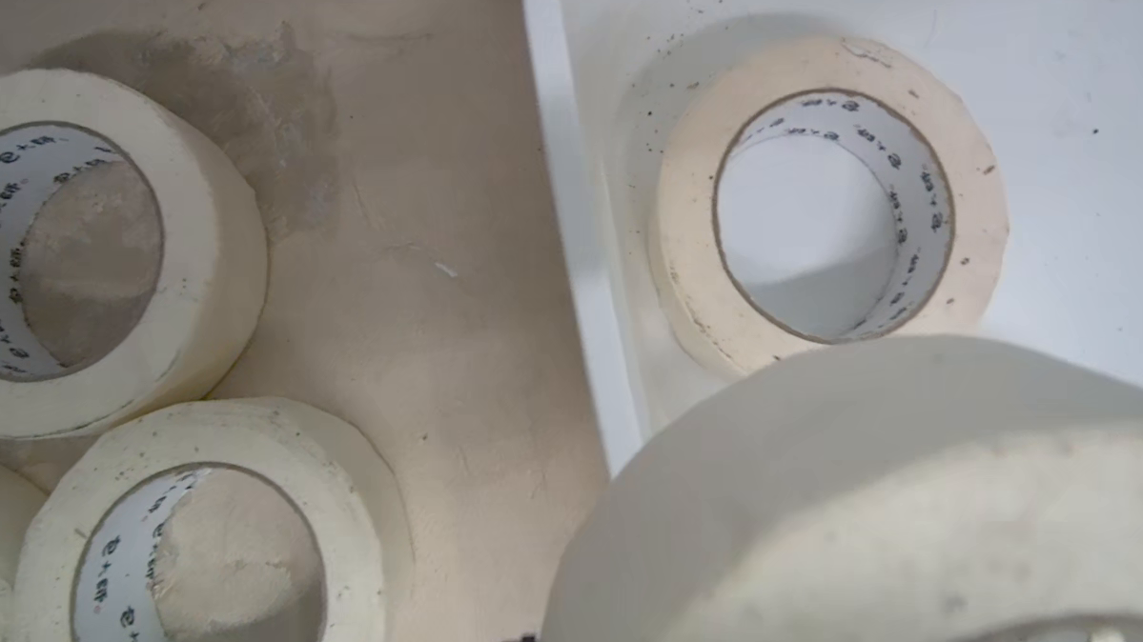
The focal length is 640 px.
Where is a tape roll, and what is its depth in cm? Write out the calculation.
Position in the image: (40, 126)
Edge pixels: (1, 77), (116, 422)
Apparent span = √((116 - 1)² + (422 - 77)²) = 364 px
Physical span ≈ 11.5 cm
Distance from the camera = focal length · physical span / apparent span = 640 · 11.5 / 364 = 20.2 cm
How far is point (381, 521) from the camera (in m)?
0.211
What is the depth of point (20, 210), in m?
0.234
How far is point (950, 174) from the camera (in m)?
0.209
